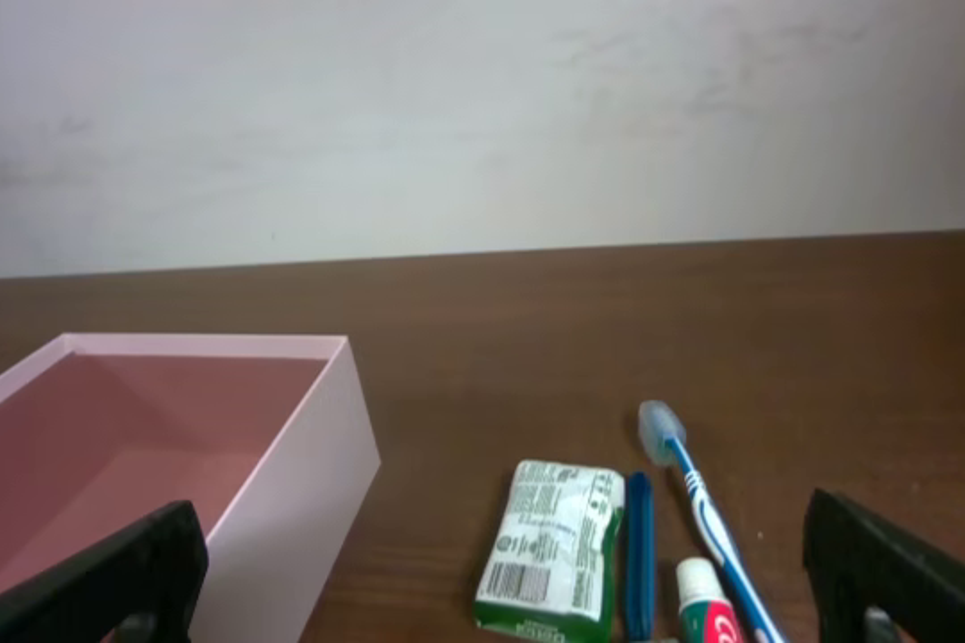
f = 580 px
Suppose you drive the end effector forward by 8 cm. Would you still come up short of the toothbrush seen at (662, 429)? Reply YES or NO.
YES.
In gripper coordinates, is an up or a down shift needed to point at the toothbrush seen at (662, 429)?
To aim directly at the toothbrush seen at (662, 429), the end effector must shift, in its own frame, down.
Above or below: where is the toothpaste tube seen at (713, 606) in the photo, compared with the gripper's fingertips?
In the photo, the toothpaste tube seen at (713, 606) is below the gripper's fingertips.
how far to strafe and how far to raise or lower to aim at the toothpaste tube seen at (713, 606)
The in-plane displacement between the gripper axis and the toothpaste tube seen at (713, 606) amounts to 9.2 cm to the right and 12.8 cm down.
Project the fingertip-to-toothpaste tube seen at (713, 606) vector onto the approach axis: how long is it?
The axial distance from the jaws to the toothpaste tube seen at (713, 606) is 9.0 cm.
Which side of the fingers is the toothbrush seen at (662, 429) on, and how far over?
The lateral offset of the toothbrush seen at (662, 429) from the gripper fingertips is 10.0 cm to the right.
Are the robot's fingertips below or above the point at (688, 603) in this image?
The robot's fingertips appear above the point at (688, 603) in the image.
